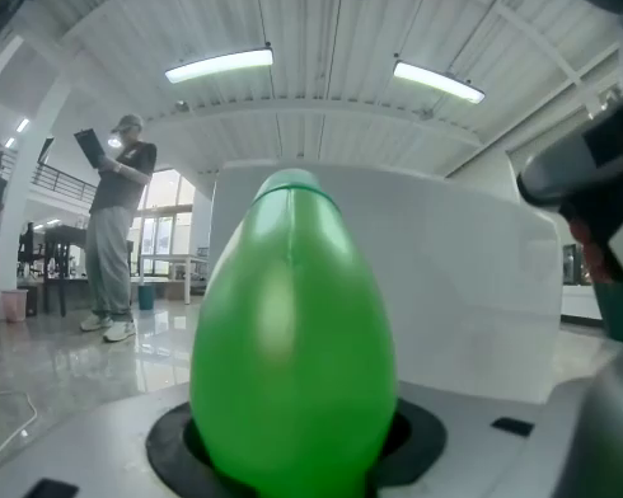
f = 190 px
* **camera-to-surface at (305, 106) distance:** 2.43 meters
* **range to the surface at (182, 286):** 2.90 meters
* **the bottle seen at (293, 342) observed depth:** 0.05 meters
